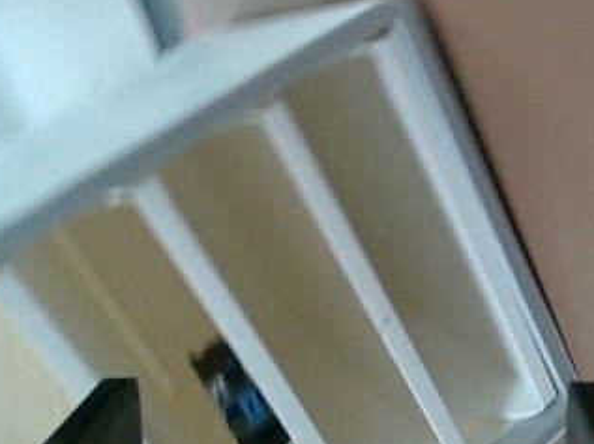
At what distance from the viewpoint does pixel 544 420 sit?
0.437 meters

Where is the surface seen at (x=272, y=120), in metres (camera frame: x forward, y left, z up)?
(0.338, 0.011, 0.047)

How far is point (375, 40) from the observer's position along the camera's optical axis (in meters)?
0.351

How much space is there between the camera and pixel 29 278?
0.326m

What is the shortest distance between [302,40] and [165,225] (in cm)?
10.6

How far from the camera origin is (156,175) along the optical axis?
325 millimetres

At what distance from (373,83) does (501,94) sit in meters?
0.073

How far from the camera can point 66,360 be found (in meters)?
0.330

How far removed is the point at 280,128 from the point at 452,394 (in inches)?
9.91

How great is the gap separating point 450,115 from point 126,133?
15.9cm

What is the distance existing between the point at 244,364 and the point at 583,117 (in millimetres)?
195

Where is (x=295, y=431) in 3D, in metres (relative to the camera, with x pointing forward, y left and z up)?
(0.371, -0.001, -0.102)

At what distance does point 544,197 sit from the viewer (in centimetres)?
35.7

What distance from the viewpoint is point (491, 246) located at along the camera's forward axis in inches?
15.74

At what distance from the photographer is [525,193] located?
372 mm

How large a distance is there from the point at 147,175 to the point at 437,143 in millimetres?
148

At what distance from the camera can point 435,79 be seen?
360 millimetres

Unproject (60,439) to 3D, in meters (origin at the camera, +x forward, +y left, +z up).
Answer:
(0.136, 0.040, -0.037)
